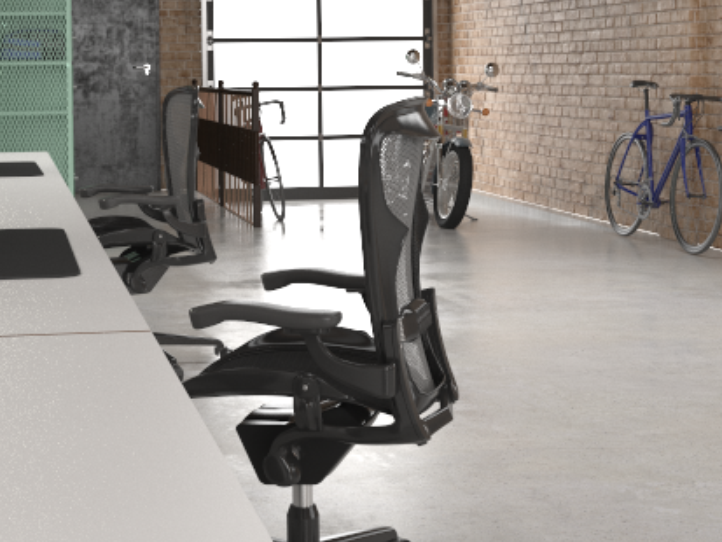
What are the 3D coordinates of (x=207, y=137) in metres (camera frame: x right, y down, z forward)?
(-1.38, -1.19, 13.79)

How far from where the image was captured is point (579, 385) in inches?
225

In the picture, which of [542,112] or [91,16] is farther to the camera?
[91,16]

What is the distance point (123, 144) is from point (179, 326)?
7828 mm

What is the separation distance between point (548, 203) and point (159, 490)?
11.4 m

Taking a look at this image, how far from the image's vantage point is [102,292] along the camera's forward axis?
2595 millimetres

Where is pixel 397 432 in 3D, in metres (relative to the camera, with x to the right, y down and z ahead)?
(0.07, 0.31, 3.05)

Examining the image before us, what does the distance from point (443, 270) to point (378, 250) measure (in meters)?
5.85

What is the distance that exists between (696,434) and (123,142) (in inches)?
403

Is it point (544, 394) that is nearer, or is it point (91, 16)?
point (544, 394)

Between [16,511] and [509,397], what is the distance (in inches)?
167

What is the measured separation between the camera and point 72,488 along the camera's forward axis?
1.40 metres

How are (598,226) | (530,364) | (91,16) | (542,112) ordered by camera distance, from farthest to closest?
(91,16), (542,112), (598,226), (530,364)

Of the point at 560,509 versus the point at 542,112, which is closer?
the point at 560,509

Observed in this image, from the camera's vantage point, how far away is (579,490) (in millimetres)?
4329

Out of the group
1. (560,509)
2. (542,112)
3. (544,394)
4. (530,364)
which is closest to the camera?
(560,509)

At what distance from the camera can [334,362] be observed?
301cm

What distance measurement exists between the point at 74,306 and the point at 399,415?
83cm

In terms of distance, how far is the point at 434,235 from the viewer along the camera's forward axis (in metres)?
10.8

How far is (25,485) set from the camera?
140 centimetres

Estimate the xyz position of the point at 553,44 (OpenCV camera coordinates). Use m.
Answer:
(1.52, -1.80, 12.35)

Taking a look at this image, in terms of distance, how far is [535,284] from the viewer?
8.29 m

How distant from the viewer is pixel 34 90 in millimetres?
9773
